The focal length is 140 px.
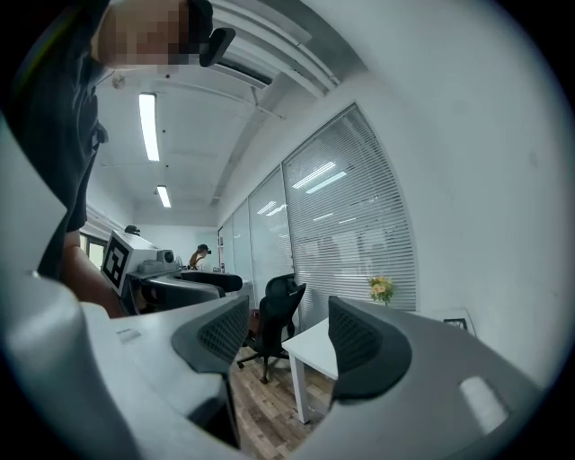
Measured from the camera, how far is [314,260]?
1282mm

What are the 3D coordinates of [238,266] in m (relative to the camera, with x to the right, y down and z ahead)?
(-1.165, 0.852, 3.000)

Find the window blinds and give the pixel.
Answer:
(349, 215)

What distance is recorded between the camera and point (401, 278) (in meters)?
0.69

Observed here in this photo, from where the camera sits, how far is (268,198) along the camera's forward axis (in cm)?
200.2

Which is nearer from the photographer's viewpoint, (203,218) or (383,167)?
(383,167)

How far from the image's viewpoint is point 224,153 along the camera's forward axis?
2704mm

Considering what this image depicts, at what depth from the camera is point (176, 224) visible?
4.15 m

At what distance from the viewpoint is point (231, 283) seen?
0.601 ft

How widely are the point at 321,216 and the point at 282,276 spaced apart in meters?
0.63

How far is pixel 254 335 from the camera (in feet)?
3.40

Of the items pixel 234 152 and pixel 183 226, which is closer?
pixel 234 152

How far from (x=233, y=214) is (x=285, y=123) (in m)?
2.48

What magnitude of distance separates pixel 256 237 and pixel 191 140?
7.878 ft

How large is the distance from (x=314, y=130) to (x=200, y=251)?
8.607 feet

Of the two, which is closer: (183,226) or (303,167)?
(303,167)

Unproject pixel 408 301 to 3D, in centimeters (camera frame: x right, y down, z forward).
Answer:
(74.9, 45.0, 63.1)

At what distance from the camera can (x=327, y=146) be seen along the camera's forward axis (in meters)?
1.18
